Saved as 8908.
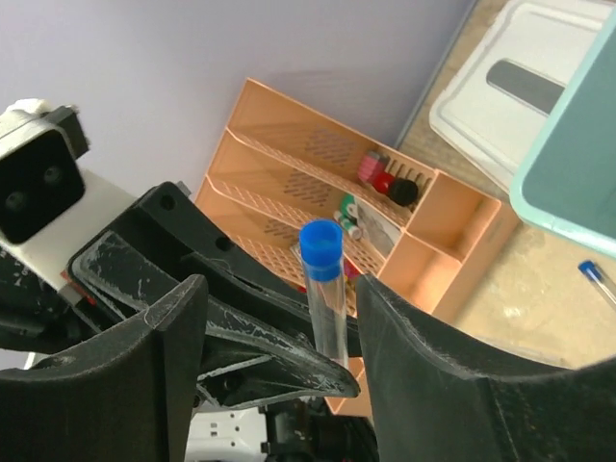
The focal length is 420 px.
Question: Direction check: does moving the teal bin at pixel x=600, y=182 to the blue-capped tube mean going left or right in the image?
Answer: Left

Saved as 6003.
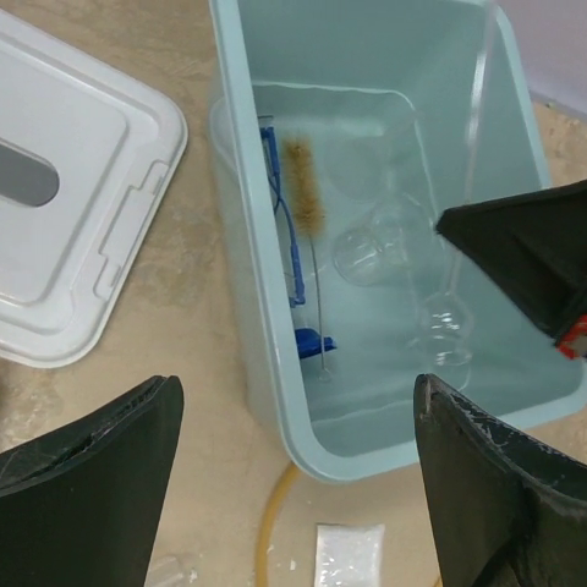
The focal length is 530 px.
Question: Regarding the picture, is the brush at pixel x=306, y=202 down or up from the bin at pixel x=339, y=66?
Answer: Down

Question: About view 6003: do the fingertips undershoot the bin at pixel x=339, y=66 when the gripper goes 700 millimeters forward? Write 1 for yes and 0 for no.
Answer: 0

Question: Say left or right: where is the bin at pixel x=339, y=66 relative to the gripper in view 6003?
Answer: Right

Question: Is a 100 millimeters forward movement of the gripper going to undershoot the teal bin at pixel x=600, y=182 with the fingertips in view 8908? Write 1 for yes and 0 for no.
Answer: 1

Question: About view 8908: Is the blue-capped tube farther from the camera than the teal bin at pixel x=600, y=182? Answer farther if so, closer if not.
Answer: Closer

